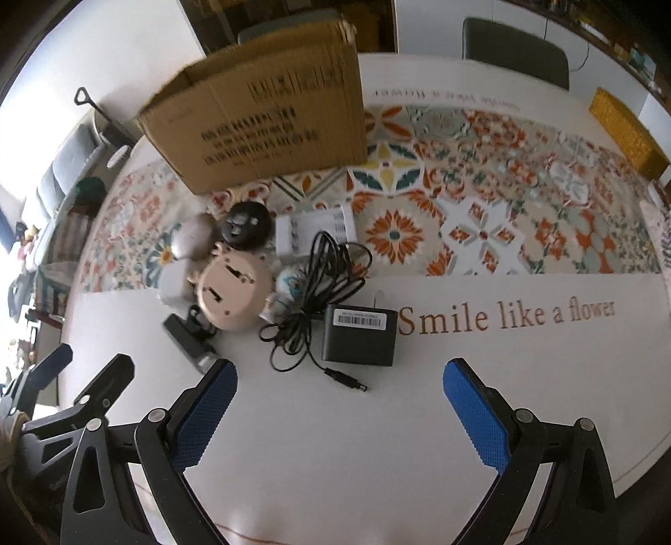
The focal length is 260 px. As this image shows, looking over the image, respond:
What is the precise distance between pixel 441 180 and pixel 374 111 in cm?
16.8

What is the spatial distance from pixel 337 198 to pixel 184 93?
19.2 centimetres

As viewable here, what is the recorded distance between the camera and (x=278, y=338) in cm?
20.4

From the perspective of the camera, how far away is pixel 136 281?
0.887 feet

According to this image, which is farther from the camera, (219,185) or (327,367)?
(219,185)

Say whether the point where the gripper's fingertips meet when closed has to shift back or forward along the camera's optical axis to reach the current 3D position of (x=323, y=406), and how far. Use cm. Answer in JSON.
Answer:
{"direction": "forward", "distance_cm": 6.2}

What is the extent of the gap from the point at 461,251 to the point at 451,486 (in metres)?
0.209

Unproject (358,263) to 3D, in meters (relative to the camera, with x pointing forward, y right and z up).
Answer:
(0.230, 0.017, 0.023)

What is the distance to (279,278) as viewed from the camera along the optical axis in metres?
0.209

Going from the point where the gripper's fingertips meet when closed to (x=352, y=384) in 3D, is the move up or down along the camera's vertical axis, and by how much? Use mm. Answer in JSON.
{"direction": "down", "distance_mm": 36}

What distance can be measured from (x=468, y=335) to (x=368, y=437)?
11.5cm

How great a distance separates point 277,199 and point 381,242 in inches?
5.01

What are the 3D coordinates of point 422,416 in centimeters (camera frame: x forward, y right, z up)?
(17.7, 6.5, -10.0)

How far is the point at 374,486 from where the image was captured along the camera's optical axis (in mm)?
161

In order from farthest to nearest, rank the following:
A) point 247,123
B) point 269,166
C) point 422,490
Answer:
point 269,166 > point 247,123 > point 422,490

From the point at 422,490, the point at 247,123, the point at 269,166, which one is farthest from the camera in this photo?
the point at 269,166

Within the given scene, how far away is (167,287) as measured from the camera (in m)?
0.222

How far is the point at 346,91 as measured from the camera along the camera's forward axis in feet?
0.573

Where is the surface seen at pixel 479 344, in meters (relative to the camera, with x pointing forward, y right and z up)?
(0.189, 0.116, -0.046)

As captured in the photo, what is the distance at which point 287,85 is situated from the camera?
165 mm

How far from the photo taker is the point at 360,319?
0.590 ft

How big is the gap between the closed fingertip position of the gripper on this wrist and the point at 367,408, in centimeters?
8.3

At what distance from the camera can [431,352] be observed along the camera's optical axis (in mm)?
193

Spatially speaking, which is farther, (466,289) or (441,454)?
(466,289)

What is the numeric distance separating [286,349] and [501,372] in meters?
0.183

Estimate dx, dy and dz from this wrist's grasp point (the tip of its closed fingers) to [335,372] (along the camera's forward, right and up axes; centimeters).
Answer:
(6.2, -0.4, -2.7)

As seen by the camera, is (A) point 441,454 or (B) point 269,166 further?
(B) point 269,166
